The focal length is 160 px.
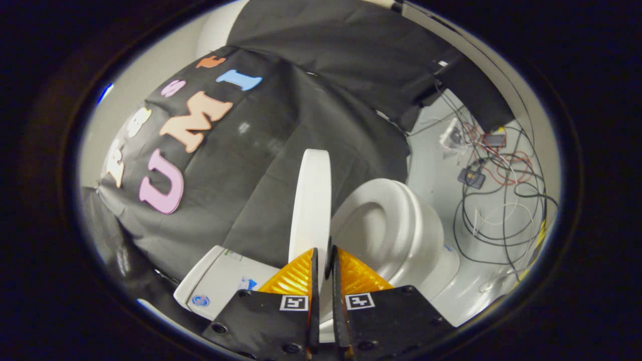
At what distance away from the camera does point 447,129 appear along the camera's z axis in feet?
1.57

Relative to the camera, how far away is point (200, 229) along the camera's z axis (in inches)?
20.43

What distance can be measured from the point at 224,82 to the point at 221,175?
58.2cm

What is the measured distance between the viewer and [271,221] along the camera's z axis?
0.61m

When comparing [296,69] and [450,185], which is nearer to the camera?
[450,185]

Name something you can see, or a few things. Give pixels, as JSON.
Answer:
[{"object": "open toilet bowl", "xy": [396, 225]}, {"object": "raised toilet lid", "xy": [312, 200]}]

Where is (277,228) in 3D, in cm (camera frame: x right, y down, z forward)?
(-18.7, 18.8, 61.2)

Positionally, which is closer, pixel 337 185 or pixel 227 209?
pixel 227 209

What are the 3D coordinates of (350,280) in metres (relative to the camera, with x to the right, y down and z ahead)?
(0.016, 0.069, 0.089)

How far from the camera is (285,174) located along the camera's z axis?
0.65 metres

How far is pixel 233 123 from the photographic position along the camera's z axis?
0.58 meters

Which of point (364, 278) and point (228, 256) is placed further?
point (228, 256)

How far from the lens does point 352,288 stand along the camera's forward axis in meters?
0.08

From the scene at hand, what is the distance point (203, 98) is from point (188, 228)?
27.96 inches

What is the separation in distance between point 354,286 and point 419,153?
2.615 feet

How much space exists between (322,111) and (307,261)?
80.9 centimetres

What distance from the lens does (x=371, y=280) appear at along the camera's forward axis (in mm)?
86

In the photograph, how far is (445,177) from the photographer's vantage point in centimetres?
47.5
